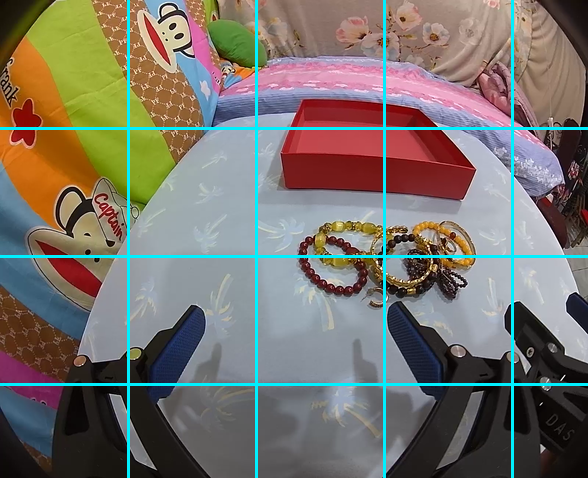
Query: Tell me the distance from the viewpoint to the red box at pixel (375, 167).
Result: roughly 9.1 in
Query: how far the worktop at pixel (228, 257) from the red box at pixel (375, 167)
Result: roughly 7.2 in
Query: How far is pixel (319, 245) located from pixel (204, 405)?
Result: roughly 6.7 in
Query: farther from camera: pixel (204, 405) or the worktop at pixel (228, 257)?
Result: the worktop at pixel (228, 257)
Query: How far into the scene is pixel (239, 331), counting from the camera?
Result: roughly 6.5 in
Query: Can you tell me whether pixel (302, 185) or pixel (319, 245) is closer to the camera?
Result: pixel (319, 245)
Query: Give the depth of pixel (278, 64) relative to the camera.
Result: roughly 33.3 in
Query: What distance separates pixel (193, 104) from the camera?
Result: roughly 15.2 in
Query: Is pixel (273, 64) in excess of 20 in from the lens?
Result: yep
